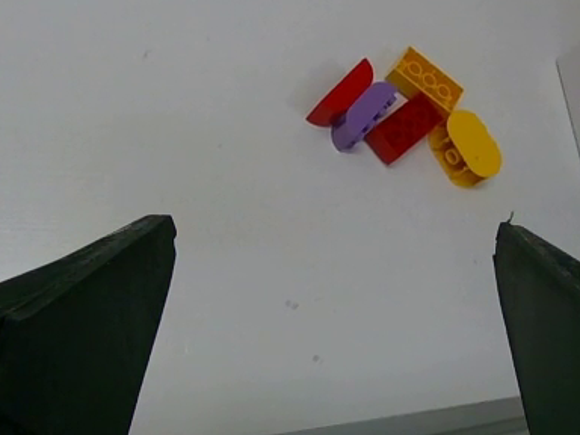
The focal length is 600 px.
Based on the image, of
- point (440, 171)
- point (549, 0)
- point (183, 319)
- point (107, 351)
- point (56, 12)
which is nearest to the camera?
point (107, 351)

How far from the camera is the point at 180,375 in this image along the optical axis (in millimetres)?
393

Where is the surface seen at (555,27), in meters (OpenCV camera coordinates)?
(0.287, -0.205, 0.601)

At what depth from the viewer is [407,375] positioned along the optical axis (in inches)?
17.34

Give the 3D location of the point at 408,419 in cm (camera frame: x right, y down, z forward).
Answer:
(8.6, 14.5, 43.3)

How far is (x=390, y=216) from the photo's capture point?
0.472 metres

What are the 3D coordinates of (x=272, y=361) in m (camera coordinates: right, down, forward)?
(-0.010, 0.096, 0.413)

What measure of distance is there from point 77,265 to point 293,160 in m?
0.352

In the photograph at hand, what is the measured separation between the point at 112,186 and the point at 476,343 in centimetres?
29.7

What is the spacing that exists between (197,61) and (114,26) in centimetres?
6.4

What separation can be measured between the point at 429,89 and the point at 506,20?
0.163m

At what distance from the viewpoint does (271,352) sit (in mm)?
414

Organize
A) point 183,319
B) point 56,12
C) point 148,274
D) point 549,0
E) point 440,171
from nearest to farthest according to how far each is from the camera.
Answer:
point 148,274 → point 183,319 → point 56,12 → point 440,171 → point 549,0

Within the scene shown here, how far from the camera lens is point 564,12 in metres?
0.612

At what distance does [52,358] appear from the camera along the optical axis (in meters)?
0.097

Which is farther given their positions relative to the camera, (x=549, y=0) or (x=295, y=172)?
(x=549, y=0)

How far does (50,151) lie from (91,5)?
118 millimetres

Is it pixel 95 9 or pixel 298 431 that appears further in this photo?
pixel 95 9

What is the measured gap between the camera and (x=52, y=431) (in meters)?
0.099

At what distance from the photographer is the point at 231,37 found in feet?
1.542

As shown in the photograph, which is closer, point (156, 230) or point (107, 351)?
point (107, 351)

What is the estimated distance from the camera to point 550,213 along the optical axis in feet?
1.730

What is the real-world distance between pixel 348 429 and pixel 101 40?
1.071 feet
